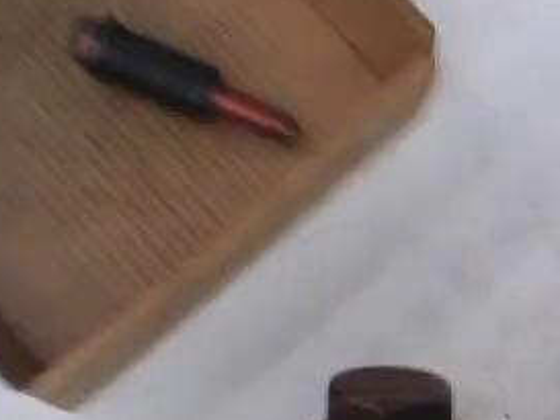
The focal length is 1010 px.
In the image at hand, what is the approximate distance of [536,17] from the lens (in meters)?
0.346

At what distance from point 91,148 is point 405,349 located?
12.1 cm

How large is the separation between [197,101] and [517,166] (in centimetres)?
10.6

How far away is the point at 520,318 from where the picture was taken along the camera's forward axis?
31.5 centimetres

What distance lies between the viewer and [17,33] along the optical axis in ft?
1.150

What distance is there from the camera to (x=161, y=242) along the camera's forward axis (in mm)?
327

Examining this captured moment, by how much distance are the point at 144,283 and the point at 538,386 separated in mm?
128

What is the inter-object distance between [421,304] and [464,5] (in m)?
0.107

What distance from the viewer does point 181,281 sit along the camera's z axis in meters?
0.284

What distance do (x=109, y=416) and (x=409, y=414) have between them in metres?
0.218

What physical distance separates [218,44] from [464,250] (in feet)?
0.356

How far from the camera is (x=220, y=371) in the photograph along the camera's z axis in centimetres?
31.5

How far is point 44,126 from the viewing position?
0.340m

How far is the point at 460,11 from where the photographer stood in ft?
1.141

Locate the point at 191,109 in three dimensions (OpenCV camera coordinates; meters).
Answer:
(-0.028, -0.032, 0.329)

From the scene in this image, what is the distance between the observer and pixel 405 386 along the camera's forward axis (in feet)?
0.374

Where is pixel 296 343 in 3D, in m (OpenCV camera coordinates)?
(0.005, 0.042, 0.316)

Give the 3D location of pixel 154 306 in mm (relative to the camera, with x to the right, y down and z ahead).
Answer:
(-34, 27, 284)
